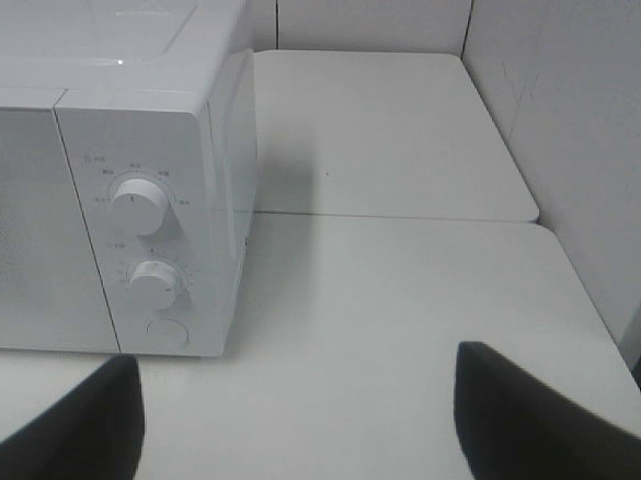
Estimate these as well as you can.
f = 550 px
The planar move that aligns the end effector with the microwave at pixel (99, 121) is 12.2 cm left and 2.5 cm up.
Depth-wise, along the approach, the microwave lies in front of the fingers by 26.5 cm.
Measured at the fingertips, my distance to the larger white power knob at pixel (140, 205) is 28.5 cm.
